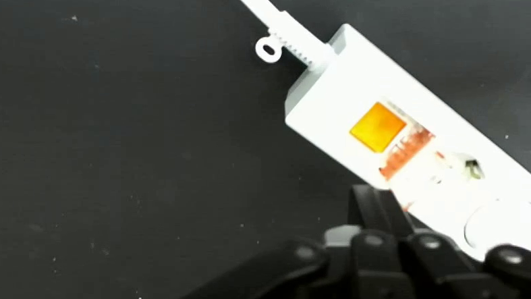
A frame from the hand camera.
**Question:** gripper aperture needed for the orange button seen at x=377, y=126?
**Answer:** 1.9 centimetres

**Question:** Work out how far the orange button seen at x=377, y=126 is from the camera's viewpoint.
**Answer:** 23.9 centimetres

